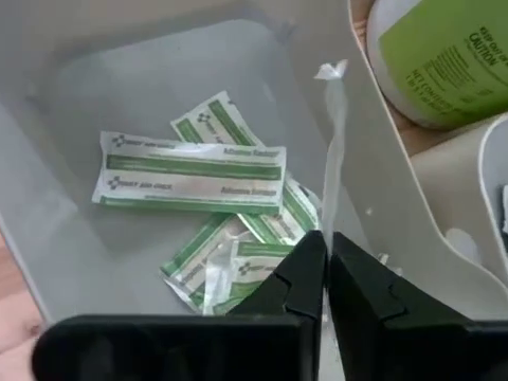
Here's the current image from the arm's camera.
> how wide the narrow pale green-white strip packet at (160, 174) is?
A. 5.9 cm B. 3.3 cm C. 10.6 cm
B
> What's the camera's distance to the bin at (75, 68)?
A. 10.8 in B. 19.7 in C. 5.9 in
C
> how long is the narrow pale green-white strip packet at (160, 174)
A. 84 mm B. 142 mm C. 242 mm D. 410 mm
A
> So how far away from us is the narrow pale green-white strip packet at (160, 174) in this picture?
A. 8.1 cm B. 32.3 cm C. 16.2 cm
C
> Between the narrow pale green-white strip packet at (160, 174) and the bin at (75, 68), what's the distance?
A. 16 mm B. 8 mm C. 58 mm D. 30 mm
C
